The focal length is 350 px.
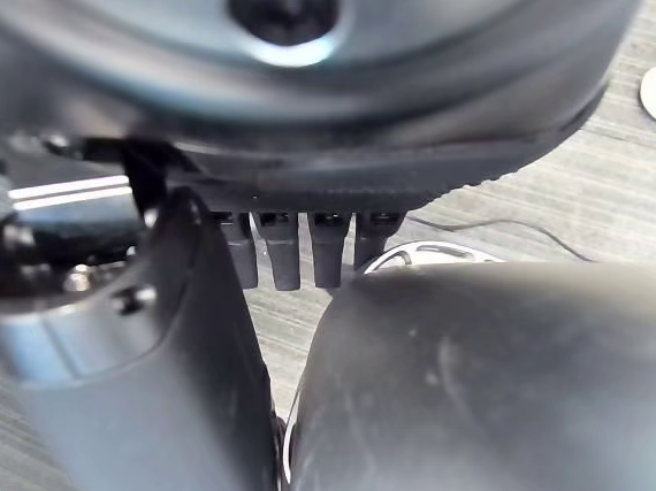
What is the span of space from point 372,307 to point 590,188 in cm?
67.0

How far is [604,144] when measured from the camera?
1.953 ft

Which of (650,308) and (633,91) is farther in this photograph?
(633,91)

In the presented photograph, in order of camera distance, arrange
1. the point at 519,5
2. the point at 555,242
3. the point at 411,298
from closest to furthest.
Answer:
the point at 519,5 < the point at 411,298 < the point at 555,242

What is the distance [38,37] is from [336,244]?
0.112 meters

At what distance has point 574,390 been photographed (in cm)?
6.1

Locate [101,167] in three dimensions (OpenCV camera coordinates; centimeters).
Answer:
(-3.4, -1.2, 5.2)

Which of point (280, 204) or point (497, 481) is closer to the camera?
point (497, 481)

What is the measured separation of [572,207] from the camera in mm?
593

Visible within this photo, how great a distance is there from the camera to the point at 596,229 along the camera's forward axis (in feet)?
1.917

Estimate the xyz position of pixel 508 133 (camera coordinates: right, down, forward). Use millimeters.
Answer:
(32, -20, 63)

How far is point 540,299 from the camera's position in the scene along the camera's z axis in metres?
0.082

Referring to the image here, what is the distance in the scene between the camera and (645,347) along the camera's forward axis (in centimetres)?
6.5

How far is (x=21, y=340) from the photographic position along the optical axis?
44 millimetres

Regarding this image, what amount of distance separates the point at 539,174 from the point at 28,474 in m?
1.117

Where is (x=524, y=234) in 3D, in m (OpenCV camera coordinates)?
(0.335, -0.019, 0.600)

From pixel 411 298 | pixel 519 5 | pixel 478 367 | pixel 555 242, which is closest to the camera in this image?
pixel 519 5

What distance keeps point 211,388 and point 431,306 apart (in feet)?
0.173

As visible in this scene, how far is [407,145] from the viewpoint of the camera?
6.0 centimetres

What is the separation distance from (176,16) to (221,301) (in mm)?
44

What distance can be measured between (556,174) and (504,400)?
2.185 feet

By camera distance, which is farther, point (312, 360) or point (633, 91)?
point (633, 91)

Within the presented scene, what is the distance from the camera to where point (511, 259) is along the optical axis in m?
0.599
